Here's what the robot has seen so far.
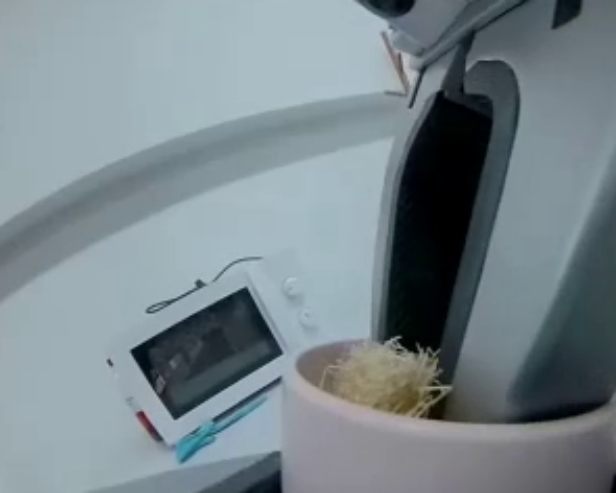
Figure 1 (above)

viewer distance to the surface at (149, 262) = 105.4 cm
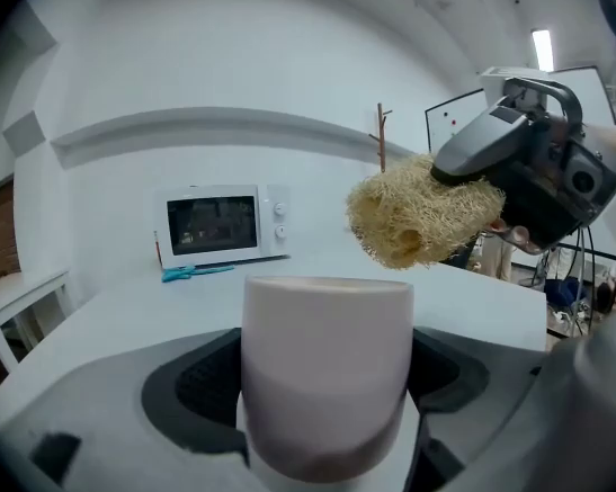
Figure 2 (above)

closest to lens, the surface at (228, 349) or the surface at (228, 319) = The surface at (228, 349)
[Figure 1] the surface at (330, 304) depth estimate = 116.1 cm
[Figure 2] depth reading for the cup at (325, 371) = 6.3 cm
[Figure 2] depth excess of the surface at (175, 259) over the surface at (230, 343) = 35.6 cm
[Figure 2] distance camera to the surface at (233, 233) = 49.7 cm
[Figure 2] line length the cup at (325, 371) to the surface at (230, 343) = 5.3 cm
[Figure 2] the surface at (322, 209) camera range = 109.4 cm
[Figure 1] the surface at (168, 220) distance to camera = 108.8 cm
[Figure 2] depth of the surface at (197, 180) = 79.2 cm
